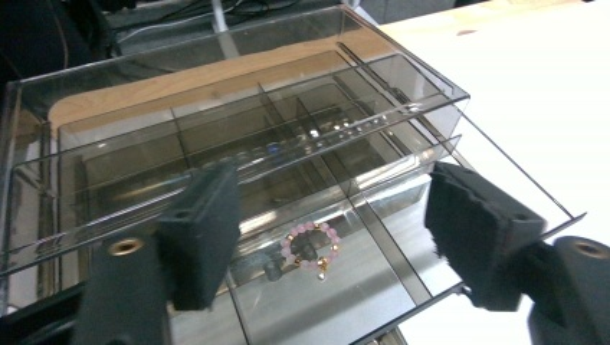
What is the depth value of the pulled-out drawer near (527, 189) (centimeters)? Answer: 25.9 centimeters or so.
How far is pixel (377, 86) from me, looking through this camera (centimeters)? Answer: 23.3 centimeters or so.
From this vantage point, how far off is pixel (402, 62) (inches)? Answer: 7.9 inches, roughly.
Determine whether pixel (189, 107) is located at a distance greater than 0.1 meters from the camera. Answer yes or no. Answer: Yes.
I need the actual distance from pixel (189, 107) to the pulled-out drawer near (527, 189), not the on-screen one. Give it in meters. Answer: Best guess: 0.284 meters.
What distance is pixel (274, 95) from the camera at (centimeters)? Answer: It's about 26.4 centimeters away.
